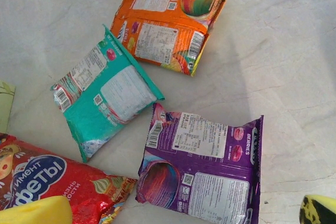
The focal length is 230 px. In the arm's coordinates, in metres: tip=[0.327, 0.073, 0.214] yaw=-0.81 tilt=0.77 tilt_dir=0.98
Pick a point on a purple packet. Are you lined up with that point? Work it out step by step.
Purple packet: pixel (202, 167)
Going straight down, the gripper lands at: (216, 196)
Gap right in the image ≈ -0.014 m
Gap up in the image ≈ 0.031 m
Image right, in the arm's axes = (cos(yaw), sin(yaw)) = (cos(-0.81), sin(-0.81)) = (0.689, -0.724)
Image up, in the arm's axes = (-sin(yaw), cos(yaw)) = (0.724, 0.689)
Move = gap right · image right + gap up · image up = -0.014 · (0.689, -0.724) + 0.031 · (0.724, 0.689) = (0.013, 0.031) m
New position = tip + move = (0.327, 0.073) + (0.013, 0.031) = (0.340, 0.104) m
Length of the move = √(0.013² + 0.031²) = 0.034 m
Lined up (within 0.02 m)? 0.034 ≥ 0.02, so no
